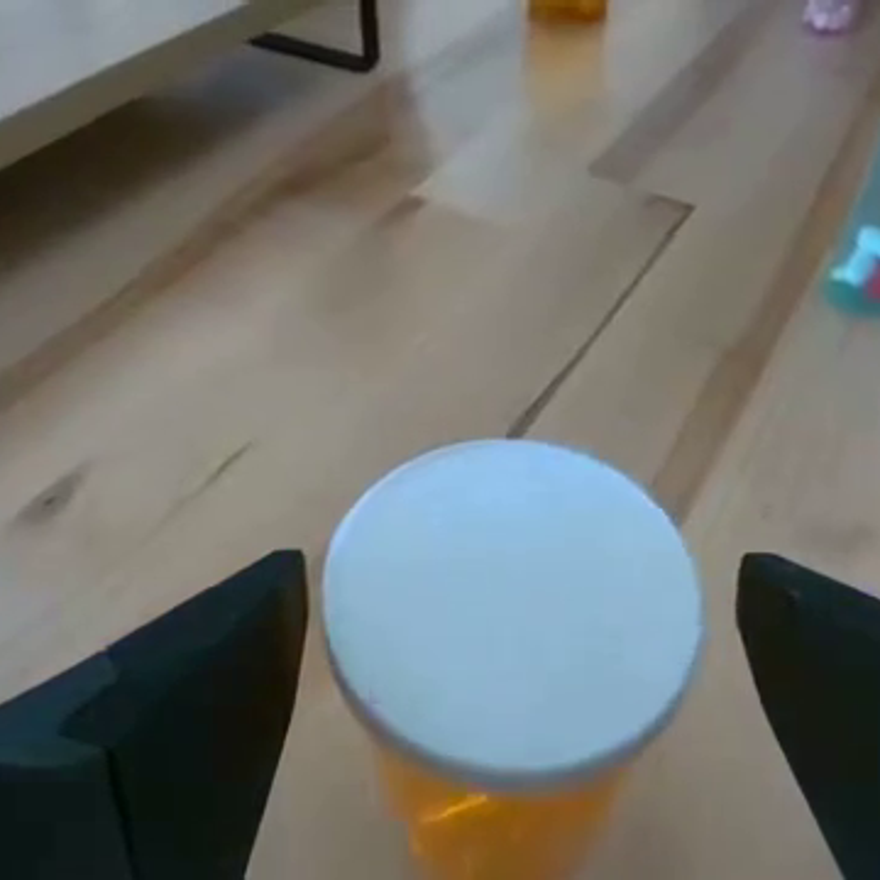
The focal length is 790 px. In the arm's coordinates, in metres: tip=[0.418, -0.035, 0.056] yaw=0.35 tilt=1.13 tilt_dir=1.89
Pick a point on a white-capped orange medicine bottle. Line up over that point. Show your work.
White-capped orange medicine bottle: pixel (517, 641)
Going straight down, the gripper lands at: (491, 747)
Error right in the picture ≈ -0.004 m
Error up in the picture ≈ -0.019 m (as if seen from straight overhead; perspective puts the point's pixel above the landing spot)
Picture right, in the arm's axes = (cos(yaw), sin(yaw)) = (cos(0.35), sin(0.35)) = (0.939, 0.343)
Picture up, in the arm's axes = (-sin(yaw), cos(yaw)) = (-0.343, 0.939)
Move = error right * picture right + error up * picture up = -0.004 * (0.939, 0.343) + (-0.019) * (-0.343, 0.939) = (0.003, -0.019) m
Goal = tip + move = (0.418, -0.035) + (0.003, -0.019) = (0.421, -0.054) m
Distance to move = sqrt(0.003^2 + (-0.019)^2) = 0.019 m
Already lined up (within 0.02 m)? 0.019 < 0.02, so yes
